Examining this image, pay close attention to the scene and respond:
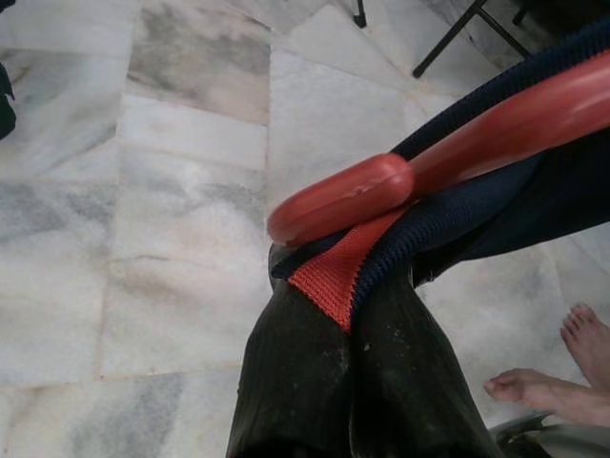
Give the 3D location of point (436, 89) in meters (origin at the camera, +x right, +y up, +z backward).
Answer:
(0.315, 0.335, -0.909)

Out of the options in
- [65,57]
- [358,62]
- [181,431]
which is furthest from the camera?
[358,62]

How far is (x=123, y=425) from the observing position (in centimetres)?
58.3

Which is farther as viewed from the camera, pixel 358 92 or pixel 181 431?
pixel 358 92

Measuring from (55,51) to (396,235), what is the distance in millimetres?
954

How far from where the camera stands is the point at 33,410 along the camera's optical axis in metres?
0.57

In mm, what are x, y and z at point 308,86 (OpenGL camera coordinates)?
(10, 317, -847)

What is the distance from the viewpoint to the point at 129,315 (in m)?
0.64

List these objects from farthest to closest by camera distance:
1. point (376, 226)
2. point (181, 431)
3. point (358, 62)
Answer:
point (358, 62)
point (181, 431)
point (376, 226)

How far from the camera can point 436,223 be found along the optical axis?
71 millimetres

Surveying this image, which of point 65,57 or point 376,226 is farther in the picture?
point 65,57

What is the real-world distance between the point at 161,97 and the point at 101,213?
0.27m

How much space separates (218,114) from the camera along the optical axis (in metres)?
0.79

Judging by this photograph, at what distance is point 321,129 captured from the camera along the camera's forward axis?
0.82 metres

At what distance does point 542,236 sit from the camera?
0.11m

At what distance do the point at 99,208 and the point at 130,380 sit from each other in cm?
29.7

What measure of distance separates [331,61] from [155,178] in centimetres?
47.8

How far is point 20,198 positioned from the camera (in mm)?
657

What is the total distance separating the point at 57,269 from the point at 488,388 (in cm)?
73.5

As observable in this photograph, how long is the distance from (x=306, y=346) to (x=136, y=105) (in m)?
0.82

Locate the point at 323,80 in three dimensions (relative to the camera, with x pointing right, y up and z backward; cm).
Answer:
(4.5, 33.4, -85.9)

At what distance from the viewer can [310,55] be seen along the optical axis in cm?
87.6
